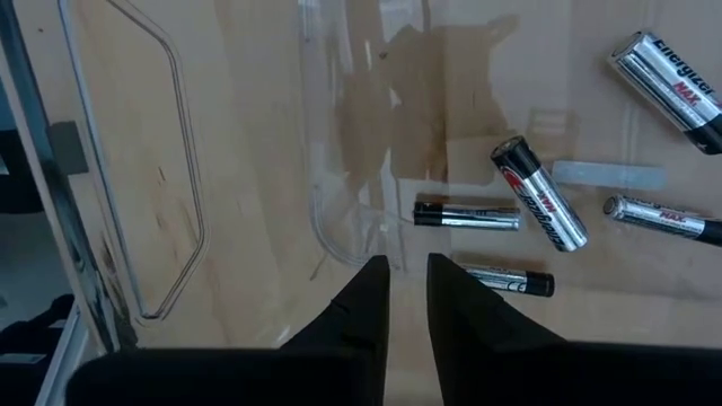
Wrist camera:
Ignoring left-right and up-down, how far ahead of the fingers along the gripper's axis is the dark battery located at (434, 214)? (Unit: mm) 45 mm
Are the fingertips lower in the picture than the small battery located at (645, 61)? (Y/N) Y
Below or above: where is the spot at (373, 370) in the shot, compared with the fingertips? below
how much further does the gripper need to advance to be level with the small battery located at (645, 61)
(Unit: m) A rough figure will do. 0.03 m
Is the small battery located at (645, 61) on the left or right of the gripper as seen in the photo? right
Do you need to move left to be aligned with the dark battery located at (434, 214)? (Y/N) N
